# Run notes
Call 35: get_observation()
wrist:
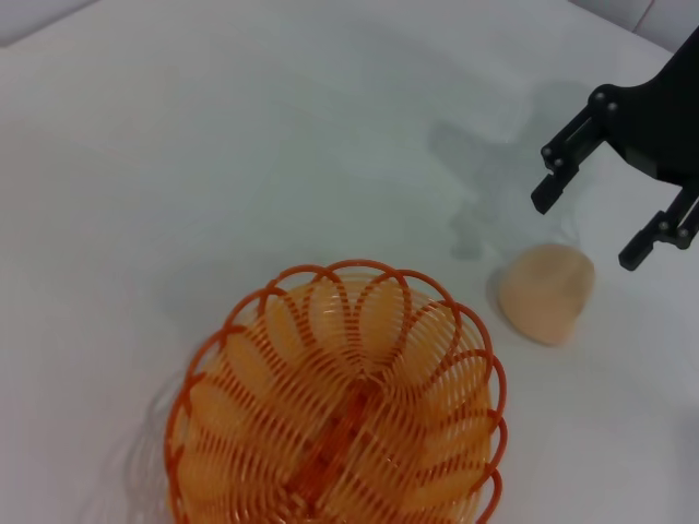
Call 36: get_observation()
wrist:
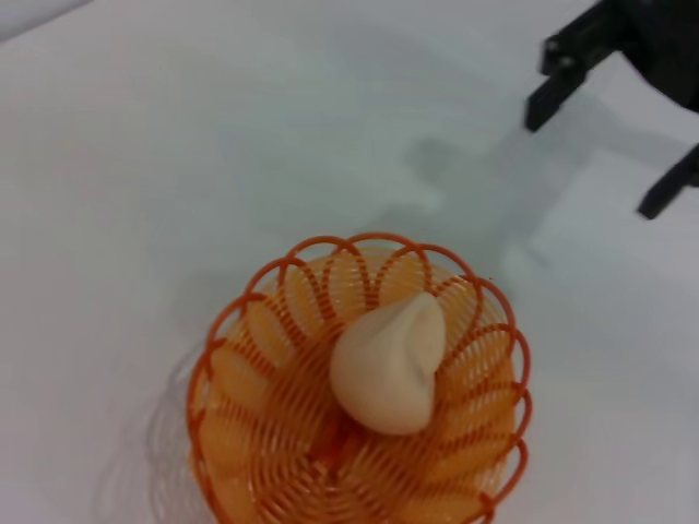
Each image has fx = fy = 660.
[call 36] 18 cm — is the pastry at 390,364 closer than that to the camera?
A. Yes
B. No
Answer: B.
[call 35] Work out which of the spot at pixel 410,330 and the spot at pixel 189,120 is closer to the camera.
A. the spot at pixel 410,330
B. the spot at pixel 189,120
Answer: A.
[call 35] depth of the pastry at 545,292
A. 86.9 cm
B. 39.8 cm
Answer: B.
